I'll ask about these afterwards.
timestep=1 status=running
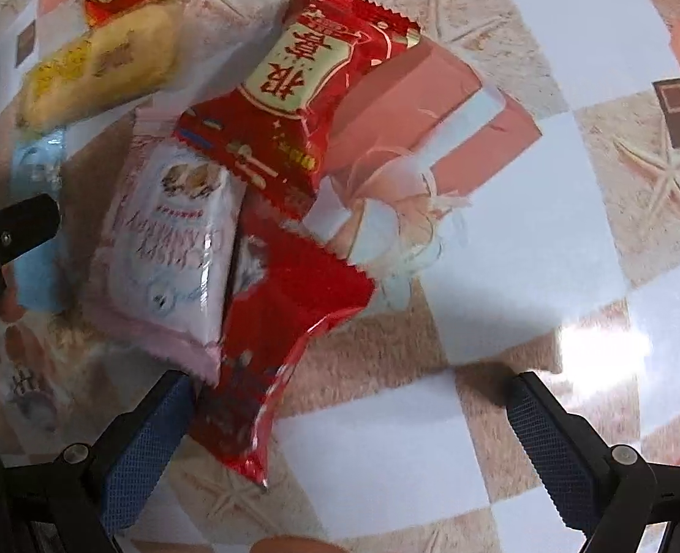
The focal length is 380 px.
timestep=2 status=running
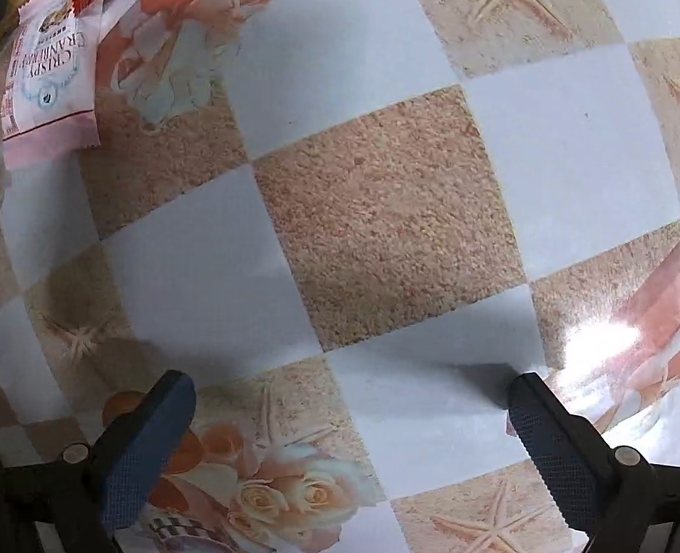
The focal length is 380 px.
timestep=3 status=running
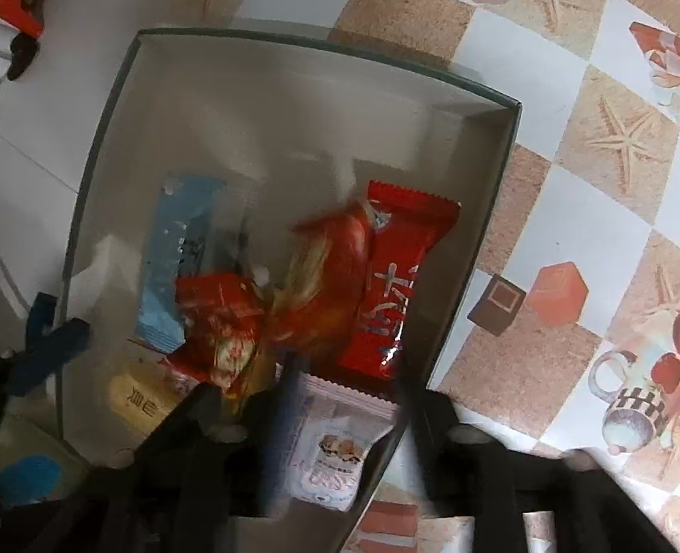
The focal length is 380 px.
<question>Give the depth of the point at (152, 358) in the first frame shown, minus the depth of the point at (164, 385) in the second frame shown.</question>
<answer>34mm</answer>
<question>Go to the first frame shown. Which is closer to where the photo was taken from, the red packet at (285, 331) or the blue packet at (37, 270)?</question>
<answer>the red packet</answer>
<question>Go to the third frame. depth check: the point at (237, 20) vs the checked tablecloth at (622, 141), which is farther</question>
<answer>the point at (237, 20)</answer>
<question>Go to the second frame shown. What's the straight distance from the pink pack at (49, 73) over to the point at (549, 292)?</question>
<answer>roughly 184mm</answer>
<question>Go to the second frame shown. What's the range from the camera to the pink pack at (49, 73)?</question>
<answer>roughly 88mm</answer>
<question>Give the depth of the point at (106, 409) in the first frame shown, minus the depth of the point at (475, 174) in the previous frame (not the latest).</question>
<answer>41mm</answer>
